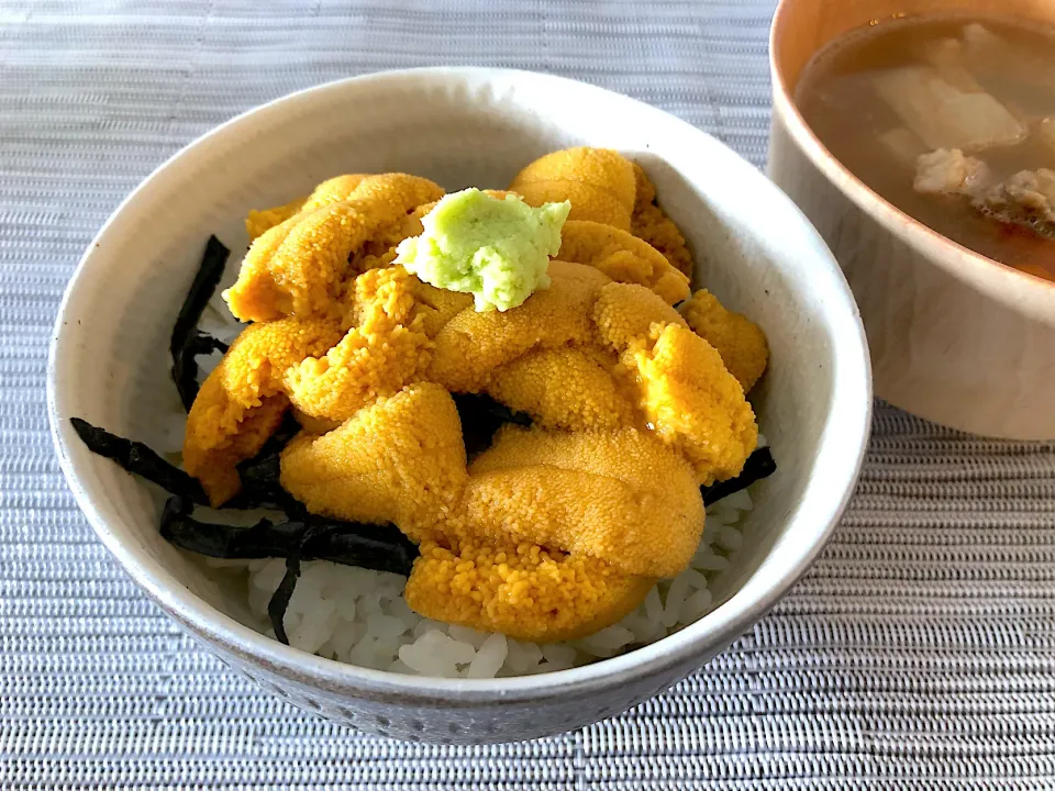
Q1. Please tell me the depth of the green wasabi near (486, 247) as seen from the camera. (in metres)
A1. Maybe 0.195 metres.

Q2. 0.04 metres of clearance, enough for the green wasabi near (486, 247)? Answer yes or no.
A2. Yes.

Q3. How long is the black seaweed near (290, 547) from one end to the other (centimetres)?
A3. That's around 4.1 centimetres.

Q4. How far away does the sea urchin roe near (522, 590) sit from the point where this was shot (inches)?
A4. 7.4 inches.

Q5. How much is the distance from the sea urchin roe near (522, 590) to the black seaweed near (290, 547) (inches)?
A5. approx 1.7 inches

